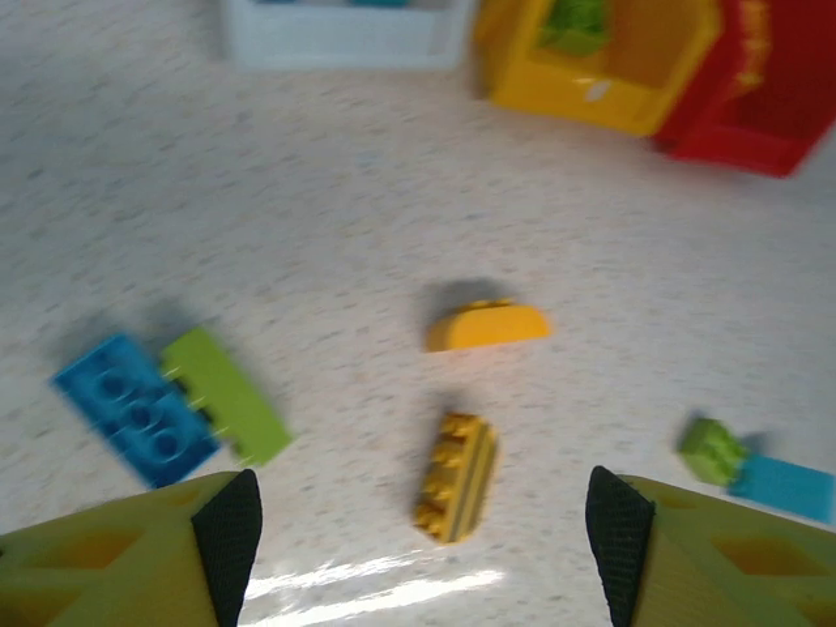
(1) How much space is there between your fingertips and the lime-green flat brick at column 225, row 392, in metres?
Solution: 0.142 metres
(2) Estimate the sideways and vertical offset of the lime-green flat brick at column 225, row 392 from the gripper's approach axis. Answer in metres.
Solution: 0.083 metres to the left, then 0.052 metres down
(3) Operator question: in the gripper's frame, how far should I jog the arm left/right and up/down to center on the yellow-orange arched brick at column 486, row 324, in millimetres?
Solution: 31 millimetres to the right, then 51 millimetres down
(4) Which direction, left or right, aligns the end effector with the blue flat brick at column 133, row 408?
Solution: Left
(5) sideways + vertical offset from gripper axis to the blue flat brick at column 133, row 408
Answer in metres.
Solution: 0.119 metres to the left, then 0.055 metres down
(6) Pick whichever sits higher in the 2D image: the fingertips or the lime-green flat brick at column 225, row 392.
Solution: The lime-green flat brick at column 225, row 392
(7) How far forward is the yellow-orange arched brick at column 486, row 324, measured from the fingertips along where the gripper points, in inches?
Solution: 6.4 inches
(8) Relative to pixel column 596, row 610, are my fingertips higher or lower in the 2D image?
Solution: Higher
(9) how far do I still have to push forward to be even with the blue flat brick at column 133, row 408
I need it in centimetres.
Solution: 9.6 centimetres
